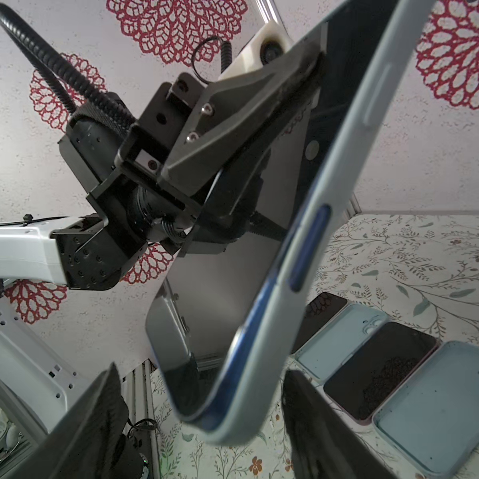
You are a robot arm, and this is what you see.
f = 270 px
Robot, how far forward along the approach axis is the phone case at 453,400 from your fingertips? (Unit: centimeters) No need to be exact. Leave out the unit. 12
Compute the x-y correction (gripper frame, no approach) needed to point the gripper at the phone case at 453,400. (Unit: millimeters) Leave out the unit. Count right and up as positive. [270, -190]
